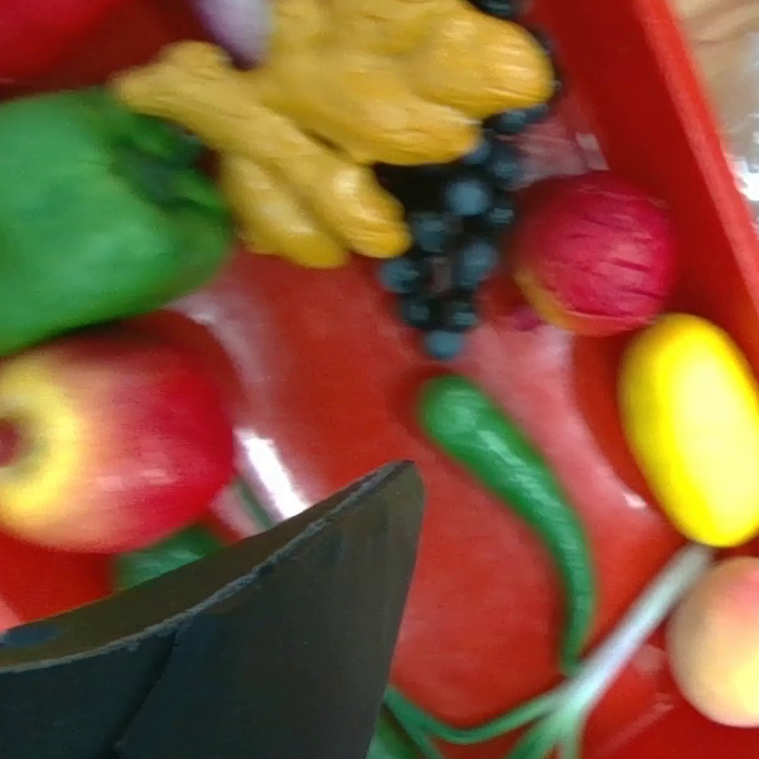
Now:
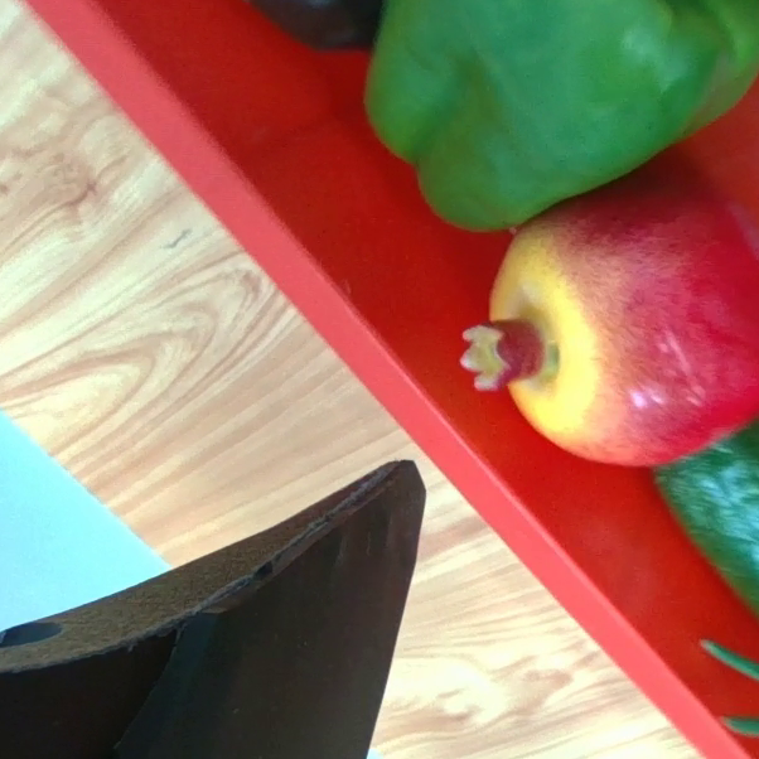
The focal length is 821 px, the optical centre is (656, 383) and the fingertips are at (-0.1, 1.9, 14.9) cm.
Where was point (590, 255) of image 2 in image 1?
[80, 368]
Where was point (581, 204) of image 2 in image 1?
[71, 338]
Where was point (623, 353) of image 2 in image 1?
[102, 440]
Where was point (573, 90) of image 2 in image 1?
[78, 248]
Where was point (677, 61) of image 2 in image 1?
[163, 241]
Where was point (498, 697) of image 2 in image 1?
out of view
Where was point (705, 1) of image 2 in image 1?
[184, 214]
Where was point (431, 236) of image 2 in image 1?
out of view
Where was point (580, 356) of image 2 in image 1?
[60, 443]
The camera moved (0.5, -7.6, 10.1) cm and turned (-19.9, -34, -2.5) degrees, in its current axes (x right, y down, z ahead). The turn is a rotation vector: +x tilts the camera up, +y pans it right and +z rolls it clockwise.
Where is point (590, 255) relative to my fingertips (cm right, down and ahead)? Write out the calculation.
In image 1: (80, 368)
Lens distortion: small
Without the rotation = (80, 368) rotated by (19.9, 34, 2.5) degrees = (636, 80)
Disparity in y = 80 - 255 = -175 px
Pixels from centre = 80 - 383 = -303 px
Depth = (focal length * move down - pixels from centre * move ahead) / disparity = (821 * (-7.6) - (-303) * 10.1) / (-175) = (-6239.6 - (-3060.3)) / (-175) = -3179.3 / (-175) = 18.2 cm
Right of the camera = (x - centre x) * depth / focal length = (590 - 656) * 18.2 / 821 = -1.5 cm
Down from the camera = (y - centre y) * depth / focal length = (255 - 383) * 18.2 / 821 = -2.8 cm
Offset = (right, down, depth) - fingertips = (-1.5, -2.8, 18.2) - (-0.1, 1.9, 14.9) = (-1.4, -4.7, 3.3) cm
Would closing now pinch that exact spot? no
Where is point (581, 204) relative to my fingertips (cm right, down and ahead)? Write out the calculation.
In image 1: (71, 338)
Lens distortion: small
Without the rotation = (71, 338) rotated by (19.9, 34, 2.5) degrees = (627, 52)
Disparity in y = 52 - 204 = -152 px
Pixels from centre = 52 - 383 = -331 px
Depth = (focal length * move down - pixels from centre * move ahead) / disparity = (821 * (-7.6) - (-331) * 10.1) / (-152) = (-6239.6 - (-3343.1)) / (-152) = -2896.5 / (-152) = 19.1 cm
Right of the camera = (x - centre x) * depth / focal length = (581 - 656) * 19.1 / 821 = -1.7 cm
Down from the camera = (y - centre y) * depth / focal length = (204 - 383) * 19.1 / 821 = -4.2 cm
Offset = (right, down, depth) - fingertips = (-1.7, -4.2, 19.1) - (-0.1, 1.9, 14.9) = (-1.6, -6.1, 4.2) cm
Would closing now pinch that exact spot? no
